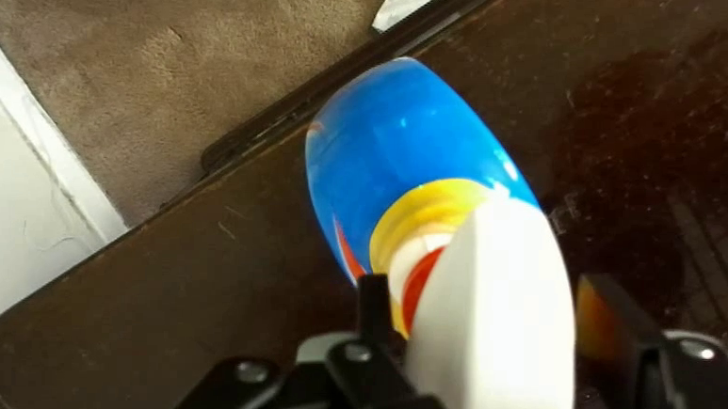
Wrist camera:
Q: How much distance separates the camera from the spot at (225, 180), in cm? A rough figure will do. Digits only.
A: 38
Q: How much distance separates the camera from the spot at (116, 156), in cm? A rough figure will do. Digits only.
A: 119
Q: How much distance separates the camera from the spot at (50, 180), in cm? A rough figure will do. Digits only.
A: 111
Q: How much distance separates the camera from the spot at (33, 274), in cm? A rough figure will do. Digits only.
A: 95
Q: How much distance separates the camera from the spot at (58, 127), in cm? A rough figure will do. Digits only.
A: 118
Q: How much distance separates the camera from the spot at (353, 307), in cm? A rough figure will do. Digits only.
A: 39
